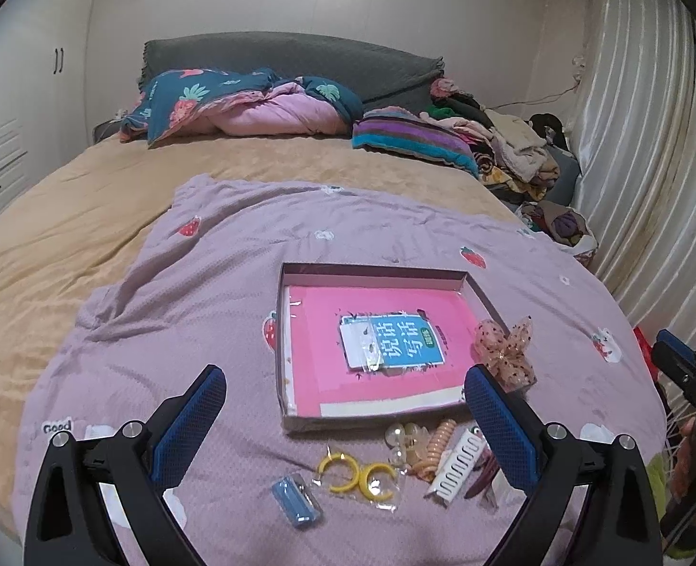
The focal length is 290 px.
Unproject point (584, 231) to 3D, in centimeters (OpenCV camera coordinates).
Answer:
(142.8, -31.8, 132.9)

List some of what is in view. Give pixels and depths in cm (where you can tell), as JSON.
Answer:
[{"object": "small clear packet", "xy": [361, 342]}, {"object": "white comb clip", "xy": [456, 462], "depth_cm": 22.1}, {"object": "coil hair tie", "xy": [435, 445]}, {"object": "rolled quilt", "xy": [248, 103], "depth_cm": 101.6}, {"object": "tan bed", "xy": [81, 213]}, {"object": "dotted organza bow", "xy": [506, 352], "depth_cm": 33.1}]

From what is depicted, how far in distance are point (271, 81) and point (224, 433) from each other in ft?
4.598

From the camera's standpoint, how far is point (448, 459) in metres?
0.226

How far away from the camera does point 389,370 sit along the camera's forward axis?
32.8 centimetres

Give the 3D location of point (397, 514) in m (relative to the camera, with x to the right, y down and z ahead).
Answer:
(0.046, 0.206, 0.201)

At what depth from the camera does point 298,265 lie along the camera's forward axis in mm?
402

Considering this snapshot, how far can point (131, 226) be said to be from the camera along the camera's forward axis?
0.476 meters

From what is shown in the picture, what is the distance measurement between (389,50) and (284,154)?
150.4cm

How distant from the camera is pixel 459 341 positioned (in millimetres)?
384

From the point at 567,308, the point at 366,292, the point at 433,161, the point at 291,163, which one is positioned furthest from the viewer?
the point at 433,161

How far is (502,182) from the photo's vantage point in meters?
1.590

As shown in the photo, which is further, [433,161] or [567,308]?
[433,161]

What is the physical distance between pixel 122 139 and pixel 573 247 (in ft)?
8.126

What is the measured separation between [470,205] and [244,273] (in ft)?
2.438

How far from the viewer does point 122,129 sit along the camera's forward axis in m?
0.979

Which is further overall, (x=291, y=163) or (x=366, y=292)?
(x=291, y=163)

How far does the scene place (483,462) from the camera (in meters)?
0.235
